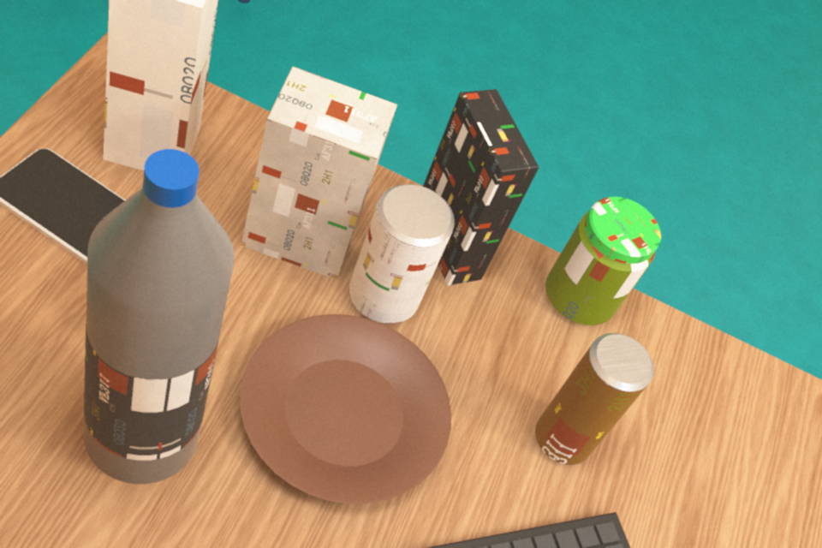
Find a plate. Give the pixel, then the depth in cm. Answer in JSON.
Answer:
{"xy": [345, 408], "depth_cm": 88.9}

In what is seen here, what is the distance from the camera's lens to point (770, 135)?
2.547 m

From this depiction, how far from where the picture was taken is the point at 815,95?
269.0 centimetres

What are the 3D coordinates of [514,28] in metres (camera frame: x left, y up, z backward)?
(-0.246, 0.584, -2.544)

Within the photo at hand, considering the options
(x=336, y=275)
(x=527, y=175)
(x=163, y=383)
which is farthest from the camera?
(x=336, y=275)

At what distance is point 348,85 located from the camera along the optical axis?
2284 millimetres

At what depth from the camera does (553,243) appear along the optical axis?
216.0cm

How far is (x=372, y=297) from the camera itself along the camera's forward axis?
92.7cm

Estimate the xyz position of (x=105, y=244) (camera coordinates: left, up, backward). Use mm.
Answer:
(180, 17, -628)

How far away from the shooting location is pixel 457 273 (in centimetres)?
98.7

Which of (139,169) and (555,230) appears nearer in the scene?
(139,169)

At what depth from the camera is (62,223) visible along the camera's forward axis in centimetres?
92.3

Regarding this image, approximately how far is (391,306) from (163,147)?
0.253 metres

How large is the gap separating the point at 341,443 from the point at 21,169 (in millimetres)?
377

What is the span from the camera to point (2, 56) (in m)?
2.087

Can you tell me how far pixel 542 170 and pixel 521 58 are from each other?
34.9cm

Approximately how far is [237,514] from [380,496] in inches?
4.37

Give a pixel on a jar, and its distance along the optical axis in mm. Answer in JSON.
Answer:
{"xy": [603, 260], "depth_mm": 938}

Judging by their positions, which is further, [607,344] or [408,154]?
[408,154]
